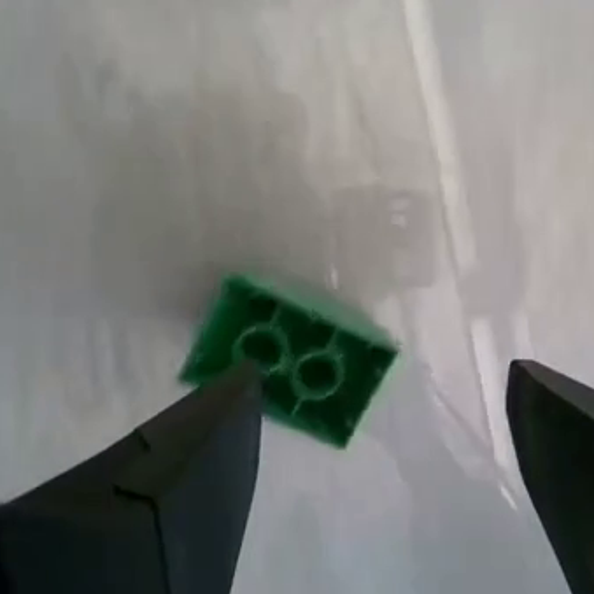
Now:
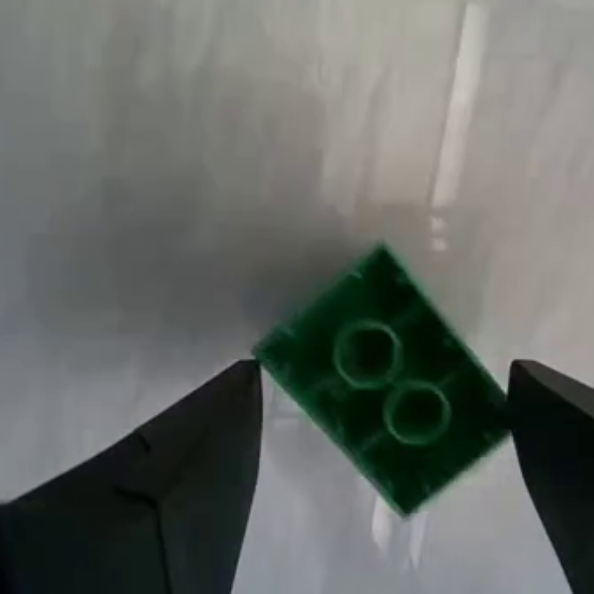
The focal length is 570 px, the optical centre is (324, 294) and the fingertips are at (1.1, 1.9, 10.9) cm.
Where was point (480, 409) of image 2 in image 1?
[366, 354]
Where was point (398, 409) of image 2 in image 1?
[302, 378]
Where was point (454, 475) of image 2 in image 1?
[362, 411]
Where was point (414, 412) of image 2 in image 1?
[317, 375]
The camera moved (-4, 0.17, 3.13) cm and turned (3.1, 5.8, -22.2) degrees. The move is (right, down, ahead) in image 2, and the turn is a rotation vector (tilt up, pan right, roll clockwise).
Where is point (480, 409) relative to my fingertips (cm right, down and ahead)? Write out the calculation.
Same point in image 1: (366, 354)
Lens distortion: small
Corrected for the turn = (366, 354) rotated by (-3.1, -5.8, 22.2) degrees = (278, 385)
Shift in x = 278 - 480 = -202 px
Pixels from centre = 278 - 324 = -46 px
Depth = (focal length * move right - pixels from centre * move ahead) / shift = (570 * (-4) - (-46) * 3.13) / (-202) = (-2280 - (-143.98)) / (-202) = -2136.02 / (-202) = 10.6 cm
Right of the camera = (x - centre x) * depth / focal length = (480 - 324) * 10.6 / 570 = 2.9 cm
Down from the camera = (y - centre y) * depth / focal length = (409 - 294) * 10.6 / 570 = 2.1 cm
Offset = (right, down, depth) - fingertips = (2.9, 2.1, 10.6) - (1.1, 1.9, 10.9) = (1.8, 0.2, -0.3) cm
Would the fingertips close on that exact spot? yes
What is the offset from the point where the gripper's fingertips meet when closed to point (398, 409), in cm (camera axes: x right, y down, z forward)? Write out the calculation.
Same point in image 1: (302, 378)
Lens distortion: small
Corrected for the turn = (302, 378) rotated by (-3.1, -5.8, 22.2) degrees = (208, 384)
Shift in x = 208 - 398 = -190 px
Pixels from centre = 208 - 324 = -116 px
Depth = (focal length * move right - pixels from centre * move ahead) / shift = (570 * (-4) - (-116) * 3.13) / (-190) = (-2280 - (-363.08)) / (-190) = -1916.92 / (-190) = 10.1 cm
Right of the camera = (x - centre x) * depth / focal length = (398 - 324) * 10.1 / 570 = 1.3 cm
Down from the camera = (y - centre y) * depth / focal length = (409 - 294) * 10.1 / 570 = 2.0 cm
Offset = (right, down, depth) - fingertips = (1.3, 2.0, 10.1) - (1.1, 1.9, 10.9) = (0.2, 0.1, -0.8) cm
Would the fingertips close on that exact spot? yes
